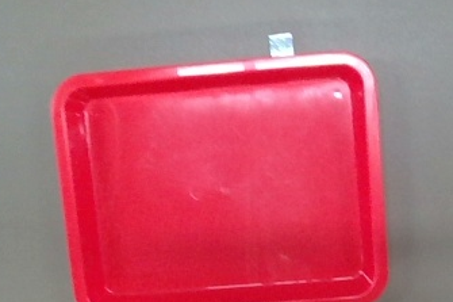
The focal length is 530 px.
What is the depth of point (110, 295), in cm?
58.0
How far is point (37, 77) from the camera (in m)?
0.563
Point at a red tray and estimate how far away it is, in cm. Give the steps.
Pixel: (223, 191)
Endpoints: (64, 203), (382, 176)
Apparent span = √((382 − 64)² + (203 − 176)²) = 319 px
Physical span ≈ 33.1 cm
Distance from the camera = focal length × physical span / apparent span = 530 × 33.1 / 319 = 55.0 cm
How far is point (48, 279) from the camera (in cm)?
58.6
